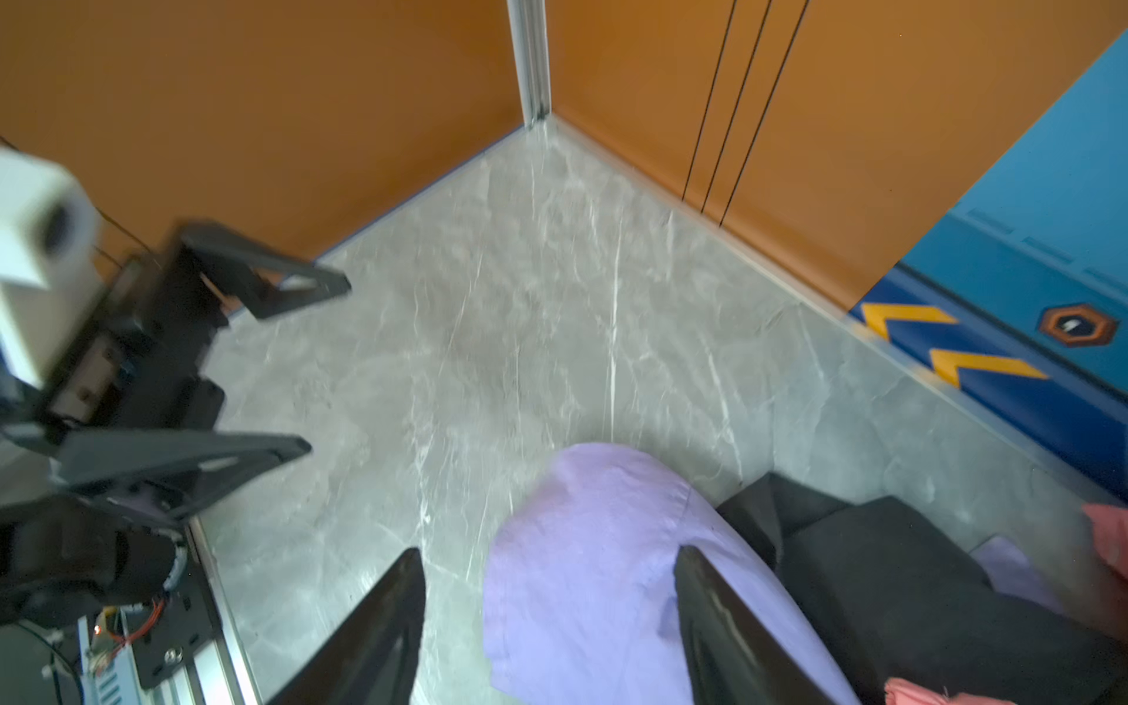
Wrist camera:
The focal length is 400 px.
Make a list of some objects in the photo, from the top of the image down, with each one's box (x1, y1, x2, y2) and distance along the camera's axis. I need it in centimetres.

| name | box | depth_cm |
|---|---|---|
| black cloth | [719, 474, 1128, 705] | 30.0 |
| purple cloth | [970, 535, 1065, 615] | 35.8 |

